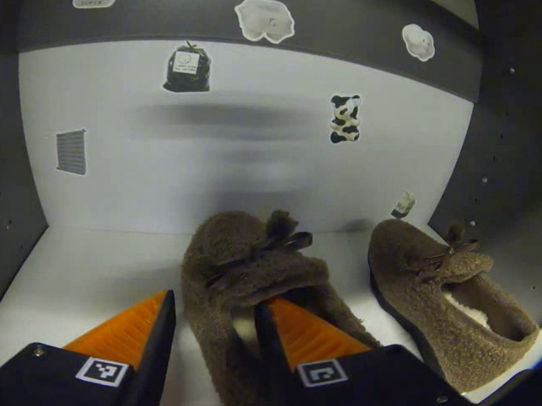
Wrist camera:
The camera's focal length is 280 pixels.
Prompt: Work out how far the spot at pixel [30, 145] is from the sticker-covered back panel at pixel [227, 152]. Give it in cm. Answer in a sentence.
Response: The direct distance between the spot at pixel [30, 145] and the sticker-covered back panel at pixel [227, 152] works out to 18.1 cm.

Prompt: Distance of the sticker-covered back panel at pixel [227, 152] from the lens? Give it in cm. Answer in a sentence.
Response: The camera depth at the sticker-covered back panel at pixel [227, 152] is 21.7 cm.

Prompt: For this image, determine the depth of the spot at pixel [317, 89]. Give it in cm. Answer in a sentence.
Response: The spot at pixel [317, 89] appears at a camera distance of 20.2 cm.

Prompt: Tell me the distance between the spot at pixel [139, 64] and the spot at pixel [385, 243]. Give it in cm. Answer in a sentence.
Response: distance from the spot at pixel [139, 64] to the spot at pixel [385, 243] is roughly 25.7 cm

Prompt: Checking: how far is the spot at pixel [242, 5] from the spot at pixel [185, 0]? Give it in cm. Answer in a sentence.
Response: The straight-line distance between the spot at pixel [242, 5] and the spot at pixel [185, 0] is 4.3 cm.

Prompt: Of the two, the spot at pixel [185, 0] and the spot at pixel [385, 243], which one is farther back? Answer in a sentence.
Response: Seen from the camera, of the spot at pixel [185, 0] and the spot at pixel [385, 243] the further one is the spot at pixel [385, 243].

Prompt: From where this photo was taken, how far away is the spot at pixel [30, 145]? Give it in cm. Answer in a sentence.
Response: The distance from the camera to the spot at pixel [30, 145] is 16.2 cm.

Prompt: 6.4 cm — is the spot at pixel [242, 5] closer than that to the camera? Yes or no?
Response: No

